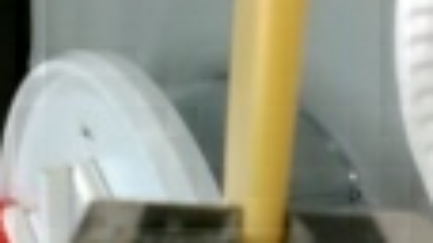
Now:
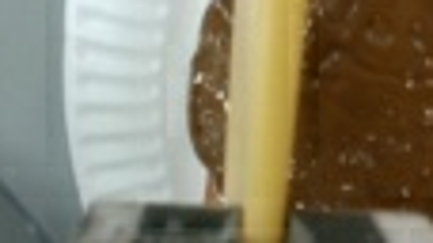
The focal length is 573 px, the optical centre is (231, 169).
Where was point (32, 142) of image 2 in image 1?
[335, 67]
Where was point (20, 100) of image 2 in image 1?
[328, 31]
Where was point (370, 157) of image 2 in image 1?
out of view
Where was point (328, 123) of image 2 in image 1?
out of view
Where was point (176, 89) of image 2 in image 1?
out of view
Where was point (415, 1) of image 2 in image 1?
out of view
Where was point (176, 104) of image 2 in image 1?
out of view
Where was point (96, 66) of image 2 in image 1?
out of view
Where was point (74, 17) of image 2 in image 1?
out of view
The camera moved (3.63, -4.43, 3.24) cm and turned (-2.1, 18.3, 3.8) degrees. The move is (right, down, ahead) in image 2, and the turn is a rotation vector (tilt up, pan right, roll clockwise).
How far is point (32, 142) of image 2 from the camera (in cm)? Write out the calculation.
Same point in image 1: (335, 67)
Lens distortion: small
Without the rotation = (335, 67) rotated by (2.1, -18.3, -3.8) degrees = (143, 45)
Shift in x = 143 - 32 = 111 px
Pixels from centre = 143 - 231 = -88 px
Depth = (focal length · move right - pixels from centre · move ahead) / shift = (573 · 3.63 - (-88) · 3.24) / 111 = (2079.99 - (-285.12)) / 111 = 2365.11 / 111 = 21.3 cm
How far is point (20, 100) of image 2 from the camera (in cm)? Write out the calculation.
Same point in image 1: (328, 31)
Lens distortion: small
Without the rotation = (328, 31) rotated by (2.1, -18.3, -3.8) degrees = (133, 8)
Shift in x = 133 - 20 = 113 px
Pixels from centre = 133 - 231 = -98 px
Depth = (focal length · move right - pixels from centre · move ahead) / shift = (573 · 3.63 - (-98) · 3.24) / 113 = (2079.99 - (-317.52)) / 113 = 2397.51 / 113 = 21.2 cm
